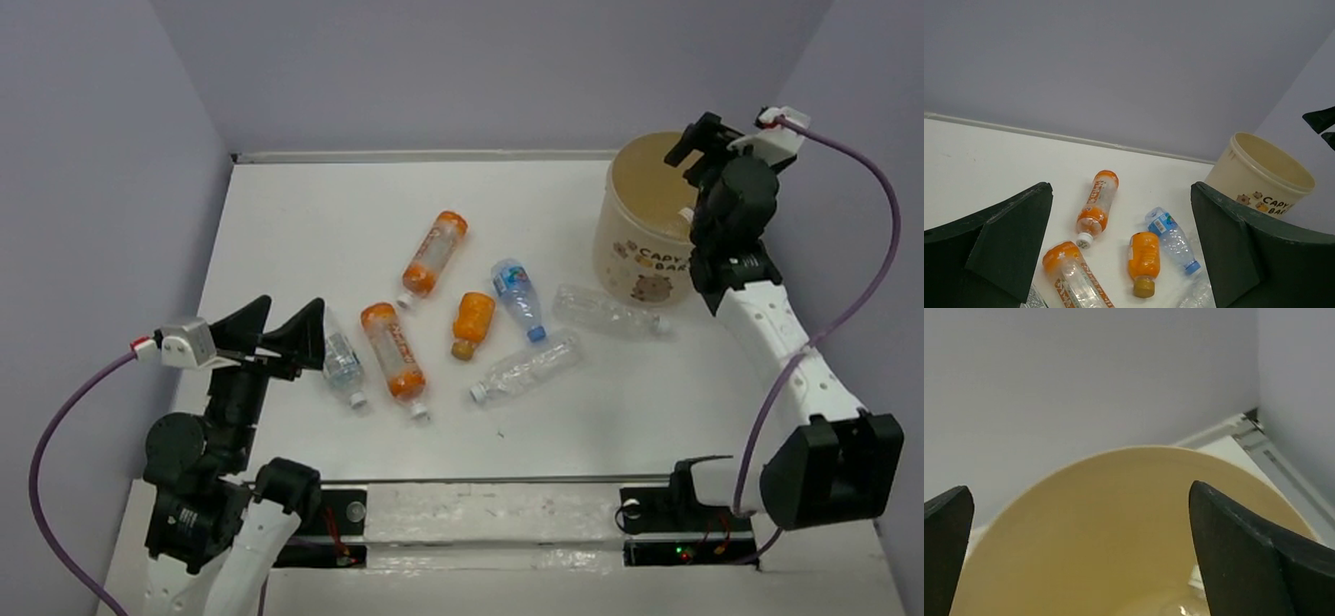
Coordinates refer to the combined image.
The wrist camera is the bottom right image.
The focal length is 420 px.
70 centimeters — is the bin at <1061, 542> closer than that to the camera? yes
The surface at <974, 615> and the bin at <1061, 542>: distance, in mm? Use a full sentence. The segment joining the surface at <974, 615> and the bin at <1061, 542> has a length of 84 millimeters.
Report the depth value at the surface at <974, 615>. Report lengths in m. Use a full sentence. Measured from the camera, the surface at <974, 615> is 0.275 meters away.
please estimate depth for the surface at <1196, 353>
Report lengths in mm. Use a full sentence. The camera sees the surface at <1196, 353> at a depth of 539 millimeters.
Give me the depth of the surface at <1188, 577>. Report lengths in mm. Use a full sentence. Seen from the camera, the surface at <1188, 577> lies at a depth of 383 millimeters.
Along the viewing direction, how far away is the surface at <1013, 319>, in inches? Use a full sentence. The surface at <1013, 319> appears at a camera distance of 16.5 inches.
